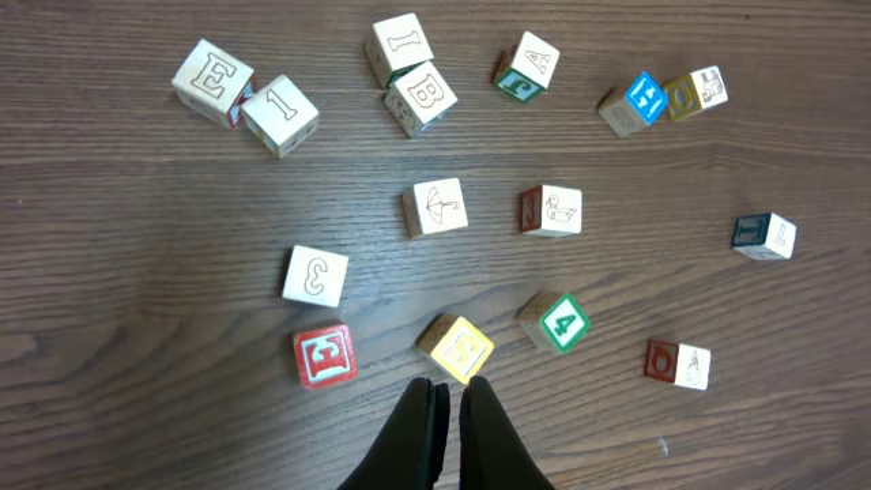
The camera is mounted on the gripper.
**What's the actual width across the white cube @ (319, 267)?
1: 3 centimeters
2: 5 centimeters**
1

**i need the depth for the white cube @ (319, 267)
1: 51 centimeters
2: 35 centimeters
3: 74 centimeters
4: 24 centimeters**
4

**gripper aperture needed for the red-faced cube @ (321, 346)?
1: 4 centimeters
2: 7 centimeters
3: 3 centimeters
4: 10 centimeters**
3

**From the block @ (212, 82), how far is the red-faced cube @ (321, 346)?
1: 30 centimeters
2: 4 centimeters
3: 15 centimeters
4: 8 centimeters**
3

